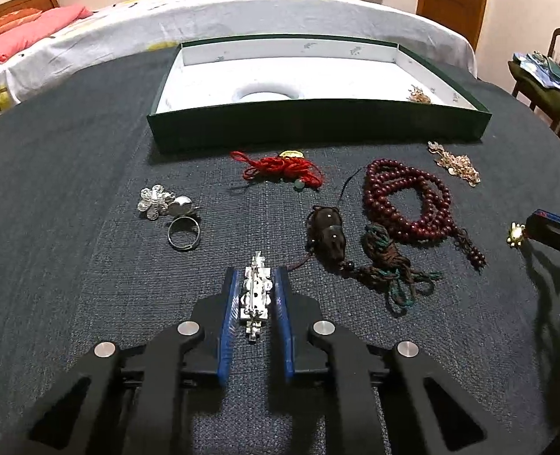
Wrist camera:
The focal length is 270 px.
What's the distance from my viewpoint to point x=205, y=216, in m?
0.155 meters
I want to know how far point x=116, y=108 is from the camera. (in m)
0.237 meters
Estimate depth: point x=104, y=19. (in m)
0.532 meters
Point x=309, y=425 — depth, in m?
0.092 meters
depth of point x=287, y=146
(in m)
0.198 meters
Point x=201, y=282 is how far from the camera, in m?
0.130 meters
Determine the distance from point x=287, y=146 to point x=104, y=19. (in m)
0.873 meters
